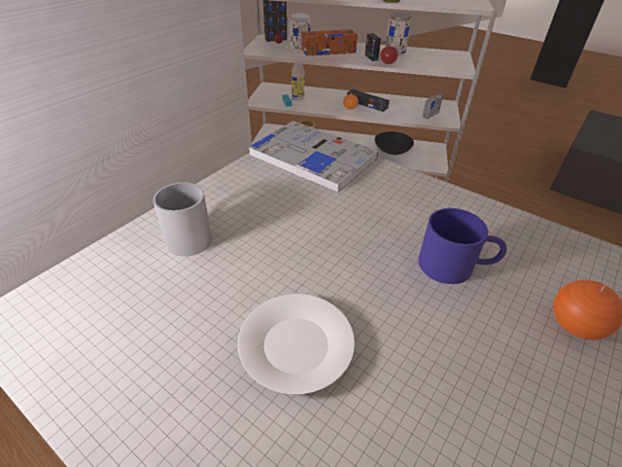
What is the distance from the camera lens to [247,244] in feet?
2.296

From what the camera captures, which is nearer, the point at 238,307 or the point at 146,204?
the point at 238,307

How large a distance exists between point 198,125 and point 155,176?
0.163m

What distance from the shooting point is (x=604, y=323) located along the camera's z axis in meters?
0.522

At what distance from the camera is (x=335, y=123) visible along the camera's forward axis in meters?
2.582

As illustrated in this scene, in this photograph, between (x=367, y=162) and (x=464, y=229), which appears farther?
(x=367, y=162)

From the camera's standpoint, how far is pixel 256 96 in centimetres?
181.2

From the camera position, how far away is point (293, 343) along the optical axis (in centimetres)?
55.0

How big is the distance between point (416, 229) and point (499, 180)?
1.620m

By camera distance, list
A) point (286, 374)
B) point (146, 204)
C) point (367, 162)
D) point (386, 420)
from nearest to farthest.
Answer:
point (386, 420), point (286, 374), point (367, 162), point (146, 204)

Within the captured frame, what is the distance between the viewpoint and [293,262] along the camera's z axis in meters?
0.671

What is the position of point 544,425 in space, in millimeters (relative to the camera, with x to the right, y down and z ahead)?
(272, 224, 479)

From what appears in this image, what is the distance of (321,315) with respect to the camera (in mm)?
578

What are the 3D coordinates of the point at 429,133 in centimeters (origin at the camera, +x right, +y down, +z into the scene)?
(71.8, -60.6, 249.9)

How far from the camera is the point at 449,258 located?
60.8 cm

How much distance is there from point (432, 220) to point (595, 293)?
0.233 meters

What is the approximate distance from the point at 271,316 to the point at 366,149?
48.3cm
